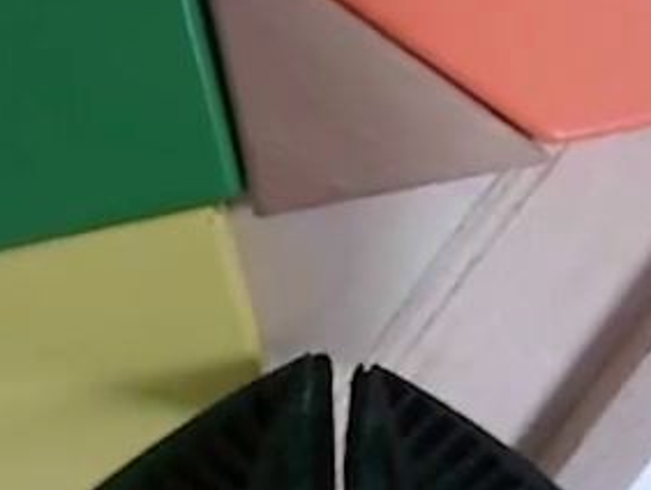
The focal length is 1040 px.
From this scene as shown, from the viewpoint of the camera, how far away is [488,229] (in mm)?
129

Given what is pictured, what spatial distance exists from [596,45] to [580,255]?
27mm

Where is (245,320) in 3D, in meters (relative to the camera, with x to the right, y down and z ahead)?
(-0.010, 0.009, 0.128)

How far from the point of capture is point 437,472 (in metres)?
0.108

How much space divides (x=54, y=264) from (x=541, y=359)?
0.062 meters

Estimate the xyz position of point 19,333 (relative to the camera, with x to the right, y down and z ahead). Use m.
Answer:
(-0.036, 0.011, 0.126)

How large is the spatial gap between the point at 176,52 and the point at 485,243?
4.4 centimetres

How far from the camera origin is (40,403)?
12.8 cm

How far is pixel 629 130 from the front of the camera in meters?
0.121

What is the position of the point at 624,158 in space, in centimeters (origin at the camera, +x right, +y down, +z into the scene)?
(3.7, -1.1, 12.8)

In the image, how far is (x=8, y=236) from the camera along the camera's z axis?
121 mm

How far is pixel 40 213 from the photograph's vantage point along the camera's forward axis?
120 mm

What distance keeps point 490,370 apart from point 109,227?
0.167ft

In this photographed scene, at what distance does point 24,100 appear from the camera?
117 millimetres

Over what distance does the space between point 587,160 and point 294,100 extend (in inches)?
1.48

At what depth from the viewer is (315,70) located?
0.385 feet

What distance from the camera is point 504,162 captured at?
0.398 ft

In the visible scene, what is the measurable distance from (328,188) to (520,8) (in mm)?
30
